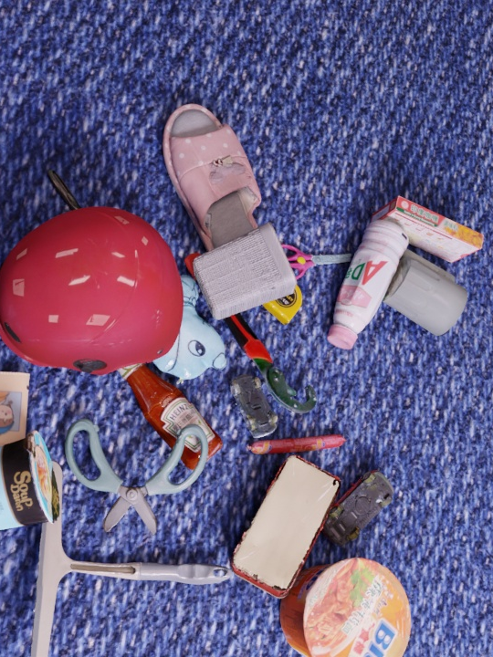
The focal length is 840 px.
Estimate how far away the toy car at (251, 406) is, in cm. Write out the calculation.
Opposite edges: (241, 375), (269, 435)
Actual span ~ 9.0 cm
Span in pixels = sqrt((269 - 241)**2 + (435 - 375)**2) = 66 px
Distance from the camera = focal length * actual span / span in pixels = 840 * 9.0 / 66 = 114.5 cm
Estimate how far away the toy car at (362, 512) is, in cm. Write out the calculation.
Opposite edges: (387, 478), (328, 538)
Actual span ~ 11.6 cm
Span in pixels = sqrt((387 - 328)**2 + (538 - 478)**2) = 84 px
Distance from the camera = focal length * actual span / span in pixels = 840 * 11.6 / 84 = 116.0 cm
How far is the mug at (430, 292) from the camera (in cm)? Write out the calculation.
Opposite edges: (392, 278), (460, 316)
Actual span ~ 11.8 cm
Span in pixels = sqrt((460 - 392)**2 + (316 - 278)**2) = 78 px
Distance from the camera = focal length * actual span / span in pixels = 840 * 11.8 / 78 = 127.1 cm
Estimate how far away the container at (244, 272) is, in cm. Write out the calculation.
Opposite edges: (202, 292), (285, 254)
Actual span ~ 12.1 cm
Span in pixels = sqrt((285 - 202)**2 + (292 - 254)**2) = 91 px
Distance from the camera = focal length * actual span / span in pixels = 840 * 12.1 / 91 = 111.7 cm
